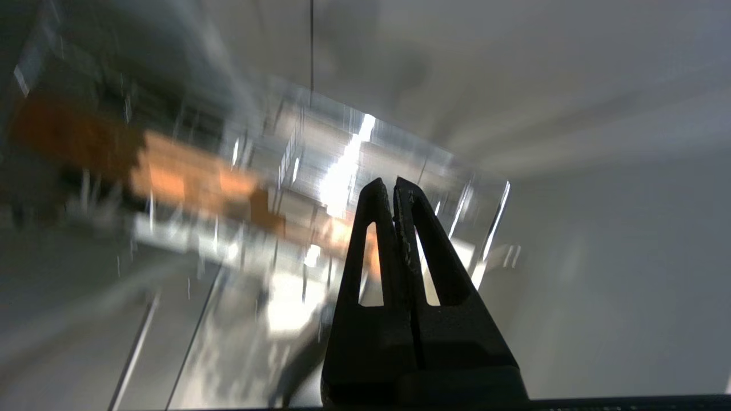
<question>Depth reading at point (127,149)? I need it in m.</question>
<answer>0.354 metres.</answer>
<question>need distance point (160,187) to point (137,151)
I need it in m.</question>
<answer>0.040 metres.</answer>
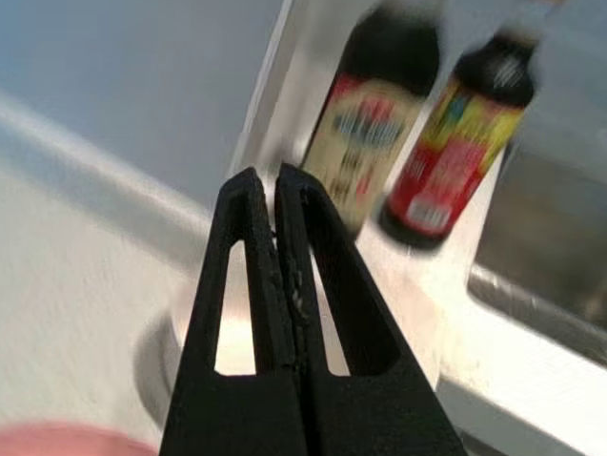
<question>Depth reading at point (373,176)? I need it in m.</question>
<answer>0.516 metres.</answer>
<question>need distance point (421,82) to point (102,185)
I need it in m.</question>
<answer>0.255 metres.</answer>
